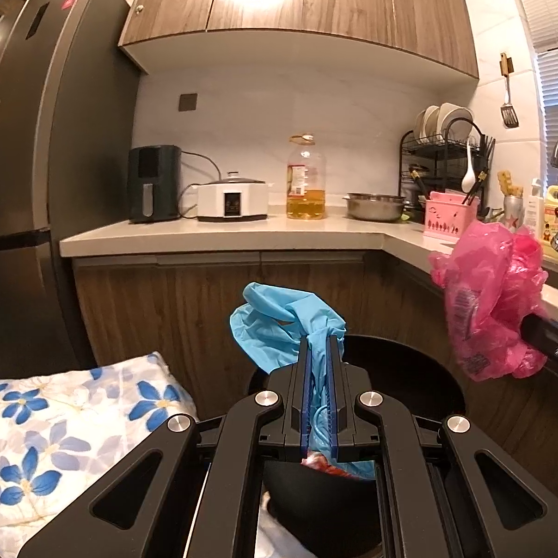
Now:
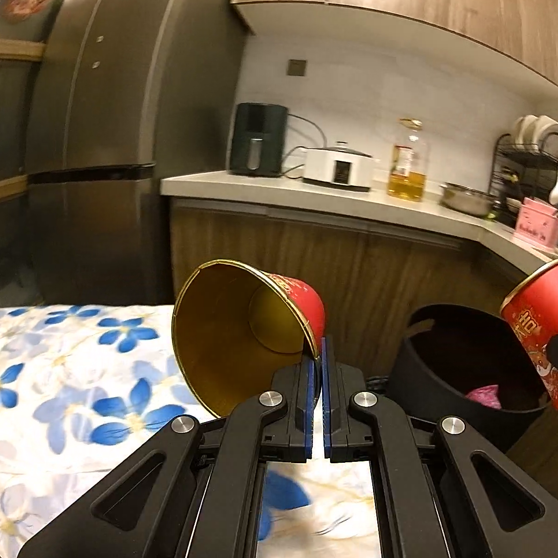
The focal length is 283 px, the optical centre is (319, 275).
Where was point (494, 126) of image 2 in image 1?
[397, 125]
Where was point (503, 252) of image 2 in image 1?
[407, 256]
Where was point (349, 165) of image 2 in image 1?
[239, 195]
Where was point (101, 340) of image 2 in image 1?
[4, 414]
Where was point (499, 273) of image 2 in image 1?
[410, 279]
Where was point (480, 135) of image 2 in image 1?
[383, 137]
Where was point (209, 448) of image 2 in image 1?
on the gripper
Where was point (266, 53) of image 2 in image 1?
[158, 91]
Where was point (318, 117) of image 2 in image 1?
[213, 149]
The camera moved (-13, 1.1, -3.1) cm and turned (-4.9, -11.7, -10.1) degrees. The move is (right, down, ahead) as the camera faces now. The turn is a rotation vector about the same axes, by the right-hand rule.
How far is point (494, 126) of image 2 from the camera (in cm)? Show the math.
Match in image 1: (397, 125)
Lens distortion: too large to triangulate
Estimated depth ≈ 108.9 cm
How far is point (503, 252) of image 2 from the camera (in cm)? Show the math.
Match in image 1: (407, 256)
Lens distortion: too large to triangulate
Estimated depth ≈ 60.4 cm
